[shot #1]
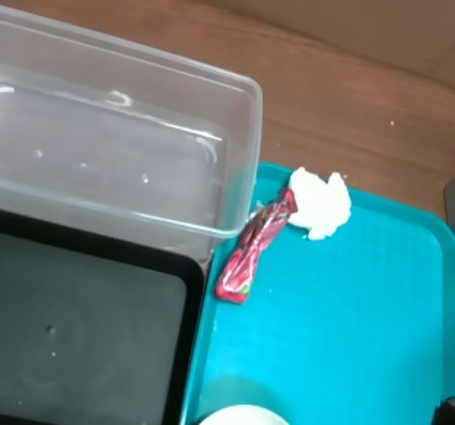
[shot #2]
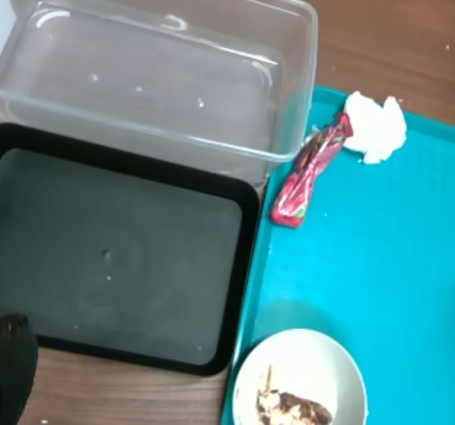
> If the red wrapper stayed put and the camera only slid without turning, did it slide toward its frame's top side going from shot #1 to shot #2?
no
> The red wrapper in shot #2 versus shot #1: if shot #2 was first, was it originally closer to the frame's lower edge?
no
